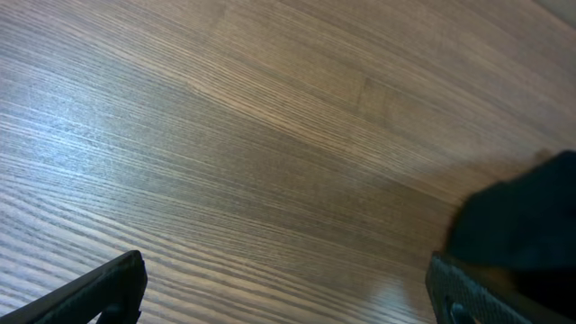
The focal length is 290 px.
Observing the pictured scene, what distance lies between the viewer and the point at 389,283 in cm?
27.5

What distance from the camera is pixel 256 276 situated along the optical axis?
239mm

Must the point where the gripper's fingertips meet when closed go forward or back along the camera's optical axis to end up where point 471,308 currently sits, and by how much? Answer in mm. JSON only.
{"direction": "back", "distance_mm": 21}

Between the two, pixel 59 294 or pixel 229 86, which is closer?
pixel 59 294

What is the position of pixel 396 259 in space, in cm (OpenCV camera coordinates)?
(10.5, 9.4, 28.3)

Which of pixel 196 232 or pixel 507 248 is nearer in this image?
pixel 196 232

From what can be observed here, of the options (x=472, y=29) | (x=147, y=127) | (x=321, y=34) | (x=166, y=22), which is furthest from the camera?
(x=472, y=29)

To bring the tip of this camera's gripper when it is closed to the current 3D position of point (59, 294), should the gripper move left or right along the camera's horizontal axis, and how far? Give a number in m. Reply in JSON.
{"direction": "left", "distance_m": 0.050}

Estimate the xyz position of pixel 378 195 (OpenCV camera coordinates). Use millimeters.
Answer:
(90, 33, 292)

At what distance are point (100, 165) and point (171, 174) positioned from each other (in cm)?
5.2

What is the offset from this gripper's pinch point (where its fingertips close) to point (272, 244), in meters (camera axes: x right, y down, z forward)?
(-0.013, 0.036, 0.154)

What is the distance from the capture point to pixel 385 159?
305 millimetres

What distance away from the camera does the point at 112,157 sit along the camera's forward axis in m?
0.225

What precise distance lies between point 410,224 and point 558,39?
0.428 m

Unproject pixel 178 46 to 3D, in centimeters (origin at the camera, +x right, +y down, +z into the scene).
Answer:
(-9.9, -10.5, 26.2)

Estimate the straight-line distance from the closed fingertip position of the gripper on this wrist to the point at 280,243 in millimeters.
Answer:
160

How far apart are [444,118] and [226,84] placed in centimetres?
25.4

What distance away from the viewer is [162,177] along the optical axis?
23.3cm

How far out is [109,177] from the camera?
22.1cm

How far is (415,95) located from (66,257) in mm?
361

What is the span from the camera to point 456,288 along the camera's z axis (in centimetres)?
7.9

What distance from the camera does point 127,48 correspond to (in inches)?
9.72

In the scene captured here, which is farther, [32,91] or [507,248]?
[507,248]

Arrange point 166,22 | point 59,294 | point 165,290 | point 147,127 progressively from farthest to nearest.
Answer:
point 166,22, point 147,127, point 165,290, point 59,294

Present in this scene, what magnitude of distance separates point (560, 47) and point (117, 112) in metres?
0.622

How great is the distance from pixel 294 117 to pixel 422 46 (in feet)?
0.671

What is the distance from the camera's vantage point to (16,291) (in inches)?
7.48
